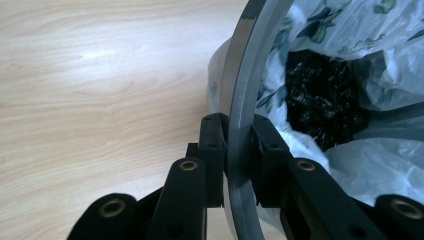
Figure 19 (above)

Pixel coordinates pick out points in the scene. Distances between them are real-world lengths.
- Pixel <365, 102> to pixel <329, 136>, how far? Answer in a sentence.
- In the real scene, pixel <365, 102> and pixel <329, 136> are separated by 68mm, point to point.
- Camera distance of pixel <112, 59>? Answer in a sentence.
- In this image, the depth of pixel <112, 59> is roughly 378mm.
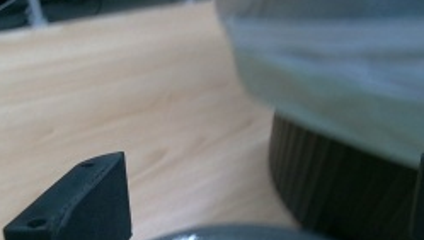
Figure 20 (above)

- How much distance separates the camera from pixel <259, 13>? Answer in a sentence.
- The distance between the lens and pixel <259, 13> is 168mm.
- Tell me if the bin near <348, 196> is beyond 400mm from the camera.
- No
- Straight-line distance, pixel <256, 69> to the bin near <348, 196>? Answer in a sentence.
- The estimated distance from the bin near <348, 196> to pixel <256, 69> is 84mm.
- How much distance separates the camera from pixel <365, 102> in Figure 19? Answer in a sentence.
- Relative to the camera, pixel <365, 102> in Figure 19 sits at a depth of 307mm.
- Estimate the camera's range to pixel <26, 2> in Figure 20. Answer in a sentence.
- The distance between the lens and pixel <26, 2> in Figure 20 is 1755mm.
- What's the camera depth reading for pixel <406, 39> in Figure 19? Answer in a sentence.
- Pixel <406, 39> in Figure 19 appears at a camera distance of 194mm.
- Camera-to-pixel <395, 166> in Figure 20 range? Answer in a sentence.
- The camera sees pixel <395, 166> in Figure 20 at a depth of 159mm.
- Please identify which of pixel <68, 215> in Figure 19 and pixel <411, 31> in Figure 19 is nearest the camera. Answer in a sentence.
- Comparing how far pixel <68, 215> in Figure 19 and pixel <411, 31> in Figure 19 are from the camera, the nearer is pixel <411, 31> in Figure 19.
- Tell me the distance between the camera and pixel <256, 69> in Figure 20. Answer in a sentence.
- In camera coordinates, pixel <256, 69> in Figure 20 has a depth of 176mm.
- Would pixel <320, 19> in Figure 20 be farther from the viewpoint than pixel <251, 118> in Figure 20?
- No
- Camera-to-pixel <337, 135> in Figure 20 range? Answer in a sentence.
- The distance from the camera to pixel <337, 135> in Figure 20 is 149mm.
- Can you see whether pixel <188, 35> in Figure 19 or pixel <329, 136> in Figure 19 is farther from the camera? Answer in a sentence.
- Between pixel <188, 35> in Figure 19 and pixel <329, 136> in Figure 19, the one lying at greater depth is pixel <188, 35> in Figure 19.
